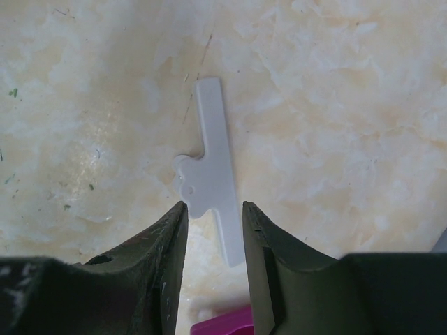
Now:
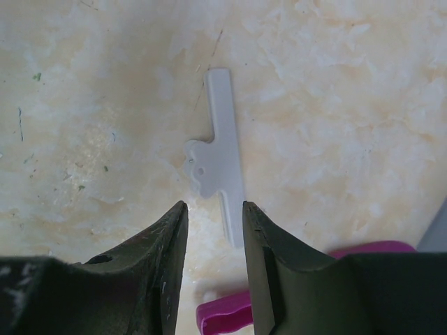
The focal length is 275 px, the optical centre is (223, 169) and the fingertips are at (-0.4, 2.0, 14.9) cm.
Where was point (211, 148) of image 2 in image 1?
[202, 164]
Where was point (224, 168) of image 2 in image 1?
[216, 184]
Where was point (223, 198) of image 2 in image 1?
[216, 216]
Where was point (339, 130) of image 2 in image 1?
[341, 140]
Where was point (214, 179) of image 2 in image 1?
[205, 197]
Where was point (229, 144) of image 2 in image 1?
[221, 158]
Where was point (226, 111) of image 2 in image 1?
[217, 124]
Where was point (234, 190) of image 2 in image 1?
[227, 207]
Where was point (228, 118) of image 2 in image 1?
[220, 132]
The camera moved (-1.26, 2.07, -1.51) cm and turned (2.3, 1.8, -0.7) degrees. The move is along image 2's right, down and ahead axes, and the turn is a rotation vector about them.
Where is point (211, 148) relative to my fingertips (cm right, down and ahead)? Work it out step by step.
Same point in image 1: (202, 164)
Lens distortion: small
Corrected for the turn = (202, 164) rotated by (-2.3, -1.8, 0.7) degrees = (193, 175)
Disparity in y = 175 - 148 = 27 px
Pixels from centre = 175 - 169 = 6 px
Depth = (focal length * move down - pixels from centre * move ahead) / disparity = (275 * 2.07 - 6 * (-1.51)) / 27 = (569.25 - (-9.06)) / 27 = 578.31 / 27 = 21.4 cm
Right of the camera = (x - centre x) * depth / focal length = (211 - 223) * 21.4 / 275 = -0.9 cm
Down from the camera = (y - centre y) * depth / focal length = (148 - 169) * 21.4 / 275 = -1.6 cm
From the fingertips = (right, down, depth) - fingertips = (-0.9, -1.6, 21.4) - (-0.4, 2.0, 14.9) = (-0.5, -3.6, 6.5) cm
Between the fingers? no
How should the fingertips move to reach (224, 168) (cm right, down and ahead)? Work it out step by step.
Same point in image 1: (216, 184)
Lens distortion: small
Corrected for the turn = (216, 184) rotated by (-2.3, -1.8, 0.7) degrees = (207, 195)
Disparity in y = 195 - 168 = 27 px
Pixels from centre = 195 - 169 = 26 px
Depth = (focal length * move down - pixels from centre * move ahead) / disparity = (275 * 2.07 - 26 * (-1.51)) / 27 = (569.25 - (-39.26)) / 27 = 608.51 / 27 = 22.5 cm
Right of the camera = (x - centre x) * depth / focal length = (224 - 223) * 22.5 / 275 = 0.1 cm
Down from the camera = (y - centre y) * depth / focal length = (168 - 169) * 22.5 / 275 = -0.1 cm
From the fingertips = (right, down, depth) - fingertips = (0.1, -0.1, 22.5) - (-0.4, 2.0, 14.9) = (0.5, -2.1, 7.6) cm
Between the fingers? no
